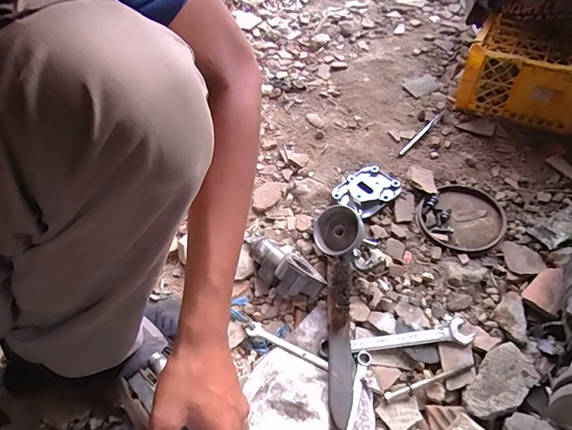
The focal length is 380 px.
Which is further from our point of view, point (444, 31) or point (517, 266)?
point (444, 31)

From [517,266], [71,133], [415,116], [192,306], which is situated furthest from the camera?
[415,116]

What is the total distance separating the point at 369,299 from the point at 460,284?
0.468 ft

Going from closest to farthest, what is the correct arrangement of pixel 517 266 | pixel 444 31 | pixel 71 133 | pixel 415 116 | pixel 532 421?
1. pixel 71 133
2. pixel 532 421
3. pixel 517 266
4. pixel 415 116
5. pixel 444 31

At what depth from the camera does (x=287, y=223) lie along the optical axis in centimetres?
65.7

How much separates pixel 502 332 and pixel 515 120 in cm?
41.9

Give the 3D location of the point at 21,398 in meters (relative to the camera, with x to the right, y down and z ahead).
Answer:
(-0.331, 0.230, 0.473)

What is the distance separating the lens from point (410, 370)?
19.92 inches

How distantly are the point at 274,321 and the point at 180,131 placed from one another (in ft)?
1.341

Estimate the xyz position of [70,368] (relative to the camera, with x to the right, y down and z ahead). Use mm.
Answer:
(-235, 167, 411)

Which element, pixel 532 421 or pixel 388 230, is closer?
pixel 532 421

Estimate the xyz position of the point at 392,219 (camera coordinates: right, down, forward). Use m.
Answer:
(0.181, 0.008, 0.641)

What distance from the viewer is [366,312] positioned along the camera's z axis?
54.9 cm

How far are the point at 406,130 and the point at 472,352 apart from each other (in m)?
0.432

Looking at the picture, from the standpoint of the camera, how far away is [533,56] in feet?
2.135

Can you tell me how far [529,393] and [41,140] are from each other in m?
0.568

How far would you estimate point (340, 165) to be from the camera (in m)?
0.721

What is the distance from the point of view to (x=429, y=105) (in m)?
0.792

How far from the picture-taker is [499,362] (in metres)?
0.488

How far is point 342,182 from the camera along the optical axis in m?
0.691

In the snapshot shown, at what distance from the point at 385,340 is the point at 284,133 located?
1.455 ft

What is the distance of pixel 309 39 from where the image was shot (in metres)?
0.911

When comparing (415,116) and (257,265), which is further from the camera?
(415,116)
